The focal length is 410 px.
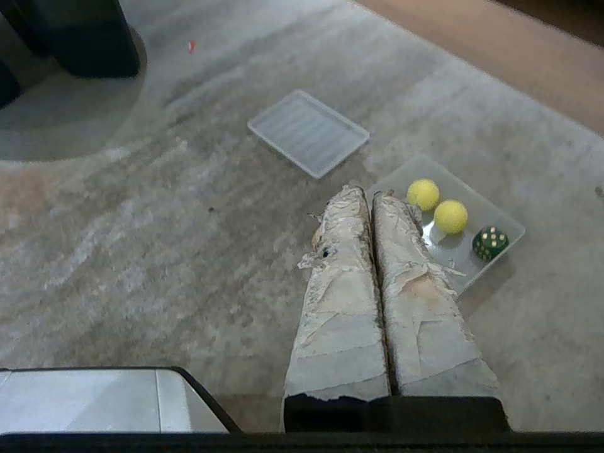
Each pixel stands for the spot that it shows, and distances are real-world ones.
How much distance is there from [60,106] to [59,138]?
5.61 inches

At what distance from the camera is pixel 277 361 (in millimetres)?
726

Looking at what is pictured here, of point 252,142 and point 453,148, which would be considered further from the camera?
point 252,142

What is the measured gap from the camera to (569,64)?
1.054 m

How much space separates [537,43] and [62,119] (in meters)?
1.382

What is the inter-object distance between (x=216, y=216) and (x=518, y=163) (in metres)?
0.697

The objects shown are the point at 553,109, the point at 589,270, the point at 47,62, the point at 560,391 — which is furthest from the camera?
the point at 47,62

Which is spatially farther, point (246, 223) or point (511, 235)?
point (246, 223)

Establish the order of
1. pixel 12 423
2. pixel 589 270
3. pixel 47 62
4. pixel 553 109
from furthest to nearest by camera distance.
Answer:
pixel 47 62 > pixel 553 109 > pixel 589 270 > pixel 12 423

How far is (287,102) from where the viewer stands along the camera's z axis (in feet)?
3.619

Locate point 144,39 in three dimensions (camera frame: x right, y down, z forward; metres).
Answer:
(-0.520, -0.620, 1.377)

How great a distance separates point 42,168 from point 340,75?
2.705ft

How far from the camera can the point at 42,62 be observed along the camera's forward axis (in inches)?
53.74

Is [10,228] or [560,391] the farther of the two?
[10,228]

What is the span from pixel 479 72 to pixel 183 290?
0.946m

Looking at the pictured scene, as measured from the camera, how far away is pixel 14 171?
1099mm

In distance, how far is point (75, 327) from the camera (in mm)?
822

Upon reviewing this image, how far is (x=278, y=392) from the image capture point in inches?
27.36

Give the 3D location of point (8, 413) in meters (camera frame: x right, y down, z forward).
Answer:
(-0.335, 0.214, 0.484)

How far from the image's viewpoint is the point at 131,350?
0.778m

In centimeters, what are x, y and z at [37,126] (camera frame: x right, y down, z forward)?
(-74.3, -28.3, 119.1)

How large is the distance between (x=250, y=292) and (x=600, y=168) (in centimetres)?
81.7

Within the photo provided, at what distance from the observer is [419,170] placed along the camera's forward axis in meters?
0.889
